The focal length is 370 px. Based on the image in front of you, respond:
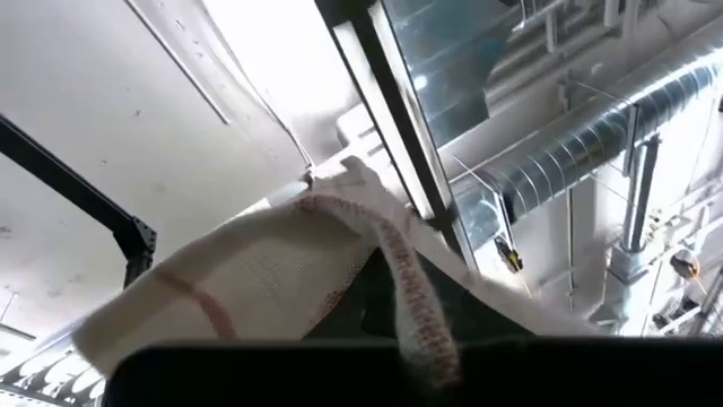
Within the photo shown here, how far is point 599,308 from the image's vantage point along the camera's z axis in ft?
16.48

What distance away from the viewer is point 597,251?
4.29 metres

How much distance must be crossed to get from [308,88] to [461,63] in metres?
0.96

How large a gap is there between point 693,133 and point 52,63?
4.76 meters

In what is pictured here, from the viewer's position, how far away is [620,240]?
13.661ft

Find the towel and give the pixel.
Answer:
(379, 231)

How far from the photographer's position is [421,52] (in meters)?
2.08

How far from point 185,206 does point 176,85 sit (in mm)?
851

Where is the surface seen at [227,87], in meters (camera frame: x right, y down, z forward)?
(-0.809, -0.711, 2.262)

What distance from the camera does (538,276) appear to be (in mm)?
4255

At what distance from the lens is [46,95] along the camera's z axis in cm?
189.7

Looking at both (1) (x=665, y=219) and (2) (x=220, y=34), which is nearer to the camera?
(2) (x=220, y=34)

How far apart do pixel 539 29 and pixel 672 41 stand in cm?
122.5

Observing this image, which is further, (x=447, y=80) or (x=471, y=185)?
(x=471, y=185)

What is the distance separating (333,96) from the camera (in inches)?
97.70

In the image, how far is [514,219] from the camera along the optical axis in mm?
2754

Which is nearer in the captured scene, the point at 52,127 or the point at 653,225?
the point at 52,127

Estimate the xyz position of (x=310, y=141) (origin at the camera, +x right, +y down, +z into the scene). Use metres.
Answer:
(-0.349, -0.438, 2.638)
